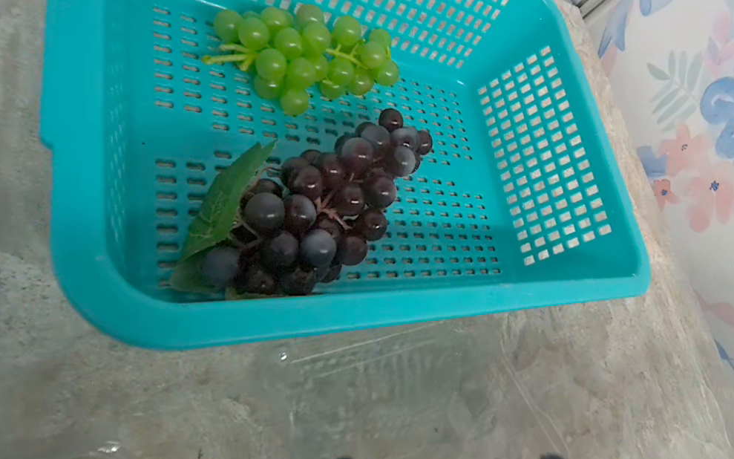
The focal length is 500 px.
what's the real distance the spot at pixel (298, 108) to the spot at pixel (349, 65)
Roughly 4.6 cm.

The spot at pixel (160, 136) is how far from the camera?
About 29.8 cm.

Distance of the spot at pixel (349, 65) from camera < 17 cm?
no

